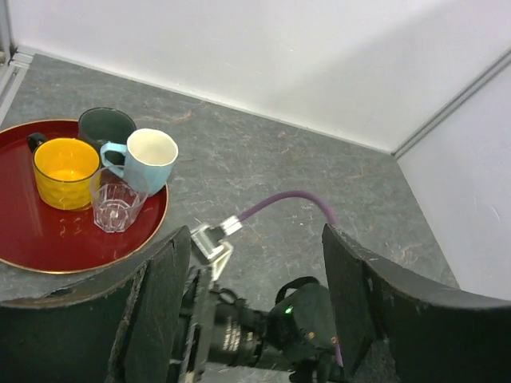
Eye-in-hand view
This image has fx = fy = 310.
Question: After going 480mm forward, am I still short of the light blue cup?
Answer: no

Question: How far apart sideways are the gripper tips and the light blue cup, and in what direction? Use millimetres. A rough figure will do.
Answer: left: 180

